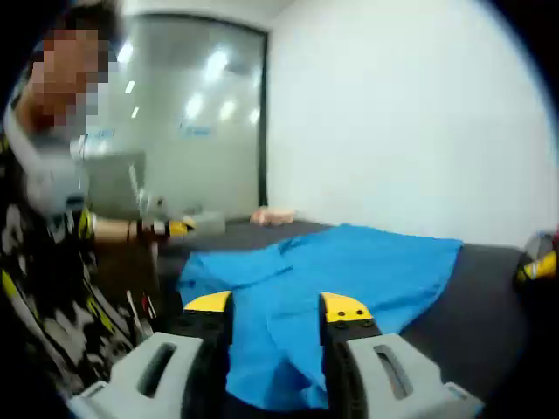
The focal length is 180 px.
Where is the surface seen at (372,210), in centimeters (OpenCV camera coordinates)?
(36.1, 0.6, 64.4)

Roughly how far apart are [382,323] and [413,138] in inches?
23.06

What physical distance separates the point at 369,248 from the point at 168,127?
1143 millimetres

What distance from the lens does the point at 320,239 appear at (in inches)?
21.92

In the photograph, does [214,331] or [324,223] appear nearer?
[214,331]

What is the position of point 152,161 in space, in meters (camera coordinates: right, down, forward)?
(-0.717, -0.274, 0.845)

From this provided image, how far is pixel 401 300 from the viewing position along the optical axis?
0.585 ft

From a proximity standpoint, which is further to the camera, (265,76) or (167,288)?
(265,76)

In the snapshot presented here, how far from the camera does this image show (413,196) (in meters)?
0.50

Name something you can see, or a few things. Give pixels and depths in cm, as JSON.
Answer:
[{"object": "cloth", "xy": [341, 270], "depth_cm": 33.5}]

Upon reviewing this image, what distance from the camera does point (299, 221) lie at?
3.074 feet

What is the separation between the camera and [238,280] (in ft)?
1.01

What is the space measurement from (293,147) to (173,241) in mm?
766

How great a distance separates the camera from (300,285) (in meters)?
0.29

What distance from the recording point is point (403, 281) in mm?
249

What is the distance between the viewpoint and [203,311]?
78 mm

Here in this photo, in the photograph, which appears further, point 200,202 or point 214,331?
point 200,202

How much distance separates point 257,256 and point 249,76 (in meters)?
1.29
